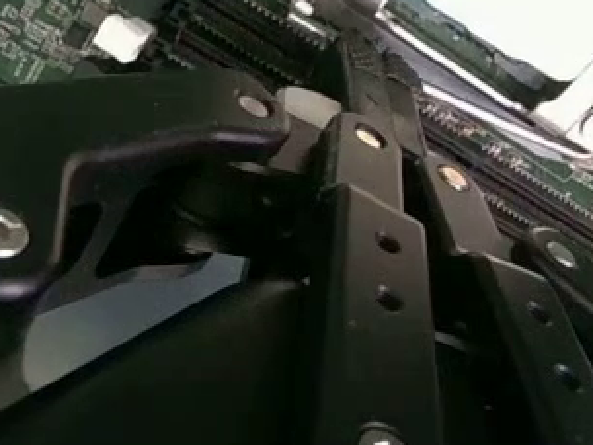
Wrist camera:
<question>What distance is point [207, 387] from the camera at (centimeters)?</question>
<answer>7.3</answer>
<question>Give me the depth of point [414, 155]. Answer in centimeters.</question>
<answer>12.6</answer>
<question>What's the depth to point [79, 389] (centimeters)?</question>
<answer>6.7</answer>
<question>Of point [262, 67] and point [143, 430], which one is farther from the camera?</question>
<answer>point [262, 67]</answer>
